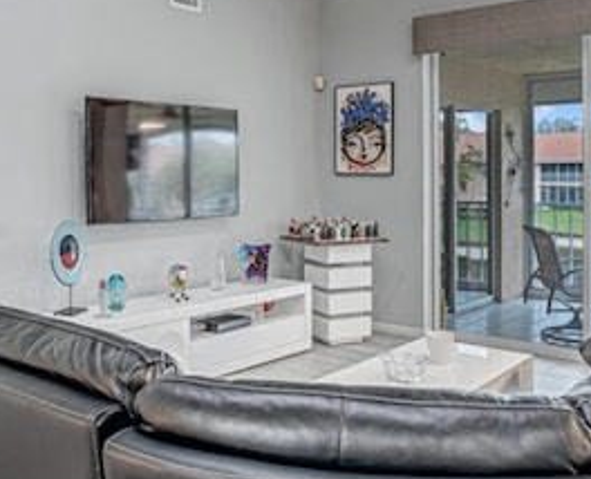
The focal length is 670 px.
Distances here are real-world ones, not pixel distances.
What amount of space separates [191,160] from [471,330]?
95.5 inches

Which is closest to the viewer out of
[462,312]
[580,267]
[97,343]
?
[97,343]

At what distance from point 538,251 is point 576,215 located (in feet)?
1.38

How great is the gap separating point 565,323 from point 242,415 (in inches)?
156

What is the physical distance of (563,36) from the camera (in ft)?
13.7

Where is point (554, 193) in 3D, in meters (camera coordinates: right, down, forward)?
(1.82, -0.32, 4.45)

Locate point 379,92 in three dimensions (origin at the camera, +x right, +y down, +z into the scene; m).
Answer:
(0.69, -1.19, 5.29)

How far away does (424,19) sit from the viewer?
16.1ft

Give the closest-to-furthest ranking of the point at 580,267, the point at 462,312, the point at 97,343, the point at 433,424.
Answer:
the point at 433,424
the point at 97,343
the point at 580,267
the point at 462,312

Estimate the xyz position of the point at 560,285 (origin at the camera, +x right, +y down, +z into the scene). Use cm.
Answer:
(187, 32, 449)

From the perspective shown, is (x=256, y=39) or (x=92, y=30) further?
(x=256, y=39)

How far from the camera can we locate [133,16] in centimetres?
455

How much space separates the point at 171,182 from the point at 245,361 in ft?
4.23

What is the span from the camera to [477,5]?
15.2ft

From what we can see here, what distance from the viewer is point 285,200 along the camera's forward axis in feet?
18.3

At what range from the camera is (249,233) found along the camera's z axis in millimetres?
5303

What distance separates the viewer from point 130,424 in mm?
1390

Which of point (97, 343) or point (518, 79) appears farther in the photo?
point (518, 79)

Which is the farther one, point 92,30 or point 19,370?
point 92,30

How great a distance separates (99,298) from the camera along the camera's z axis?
4.46 metres

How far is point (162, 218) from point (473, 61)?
8.26ft

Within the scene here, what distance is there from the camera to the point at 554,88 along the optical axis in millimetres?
4384

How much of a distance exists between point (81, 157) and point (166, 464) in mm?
3492
